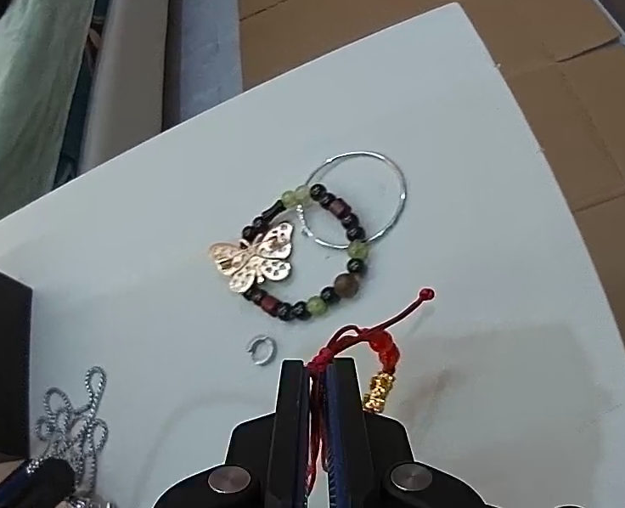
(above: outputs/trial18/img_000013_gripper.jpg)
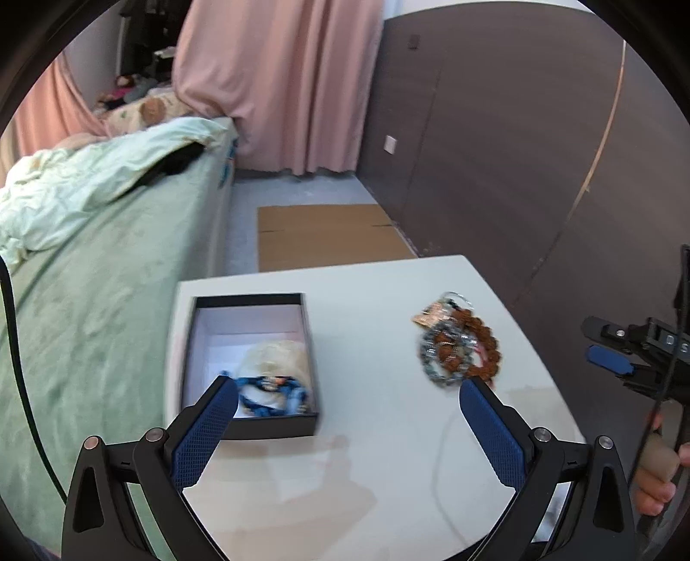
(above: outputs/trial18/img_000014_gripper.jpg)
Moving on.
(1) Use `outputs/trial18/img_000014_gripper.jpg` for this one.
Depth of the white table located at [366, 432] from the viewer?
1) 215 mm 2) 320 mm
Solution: 1) 215 mm
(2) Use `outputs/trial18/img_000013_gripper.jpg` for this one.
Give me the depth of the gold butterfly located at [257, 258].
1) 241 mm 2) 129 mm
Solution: 1) 241 mm
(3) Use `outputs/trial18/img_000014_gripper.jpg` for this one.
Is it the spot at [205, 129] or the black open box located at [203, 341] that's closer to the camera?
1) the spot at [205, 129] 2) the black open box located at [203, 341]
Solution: 2) the black open box located at [203, 341]
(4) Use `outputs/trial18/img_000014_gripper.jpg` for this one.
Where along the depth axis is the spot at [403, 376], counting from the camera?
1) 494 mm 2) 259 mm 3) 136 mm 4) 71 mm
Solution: 2) 259 mm
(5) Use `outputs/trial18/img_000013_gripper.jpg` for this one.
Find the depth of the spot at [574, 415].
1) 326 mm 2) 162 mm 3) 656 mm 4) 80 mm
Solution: 2) 162 mm
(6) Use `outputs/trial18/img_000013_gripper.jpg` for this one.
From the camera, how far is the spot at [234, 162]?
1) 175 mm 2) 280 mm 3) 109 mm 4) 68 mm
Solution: 2) 280 mm
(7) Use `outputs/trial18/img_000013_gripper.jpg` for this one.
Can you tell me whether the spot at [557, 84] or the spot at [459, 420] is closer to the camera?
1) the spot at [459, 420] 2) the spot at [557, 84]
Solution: 1) the spot at [459, 420]
